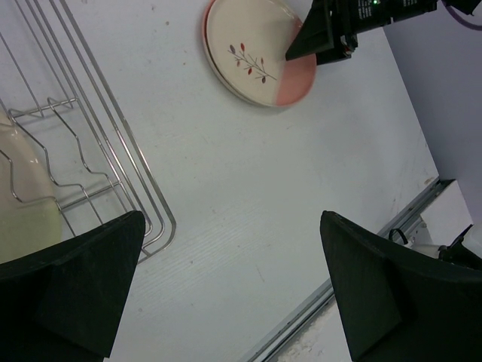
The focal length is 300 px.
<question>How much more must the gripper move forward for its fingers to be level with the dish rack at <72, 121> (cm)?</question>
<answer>20.1</answer>
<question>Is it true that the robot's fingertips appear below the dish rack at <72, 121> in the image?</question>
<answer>yes</answer>
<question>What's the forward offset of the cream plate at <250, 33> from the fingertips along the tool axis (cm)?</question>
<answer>42.6</answer>
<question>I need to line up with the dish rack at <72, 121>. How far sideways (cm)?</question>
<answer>left by 20.0</answer>
